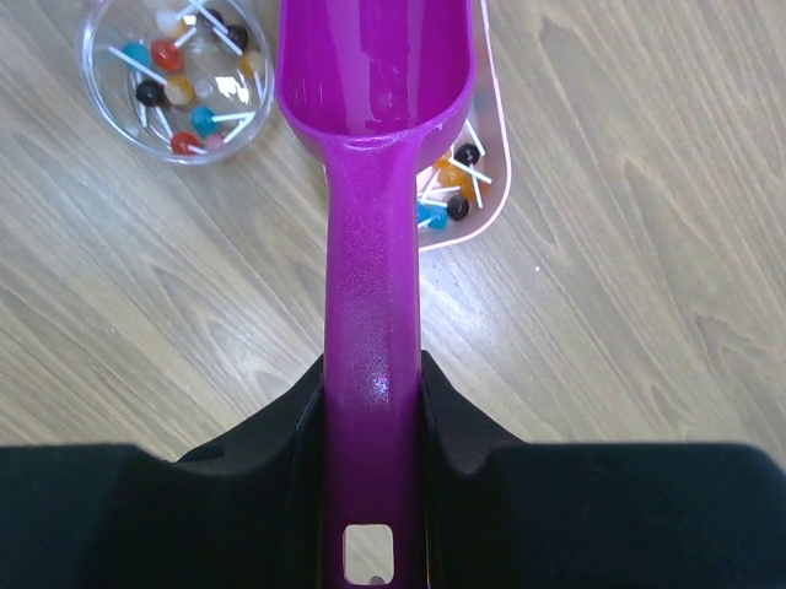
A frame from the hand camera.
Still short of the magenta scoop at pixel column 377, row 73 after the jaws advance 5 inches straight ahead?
Nope.
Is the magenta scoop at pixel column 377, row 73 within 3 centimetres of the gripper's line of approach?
Nope.
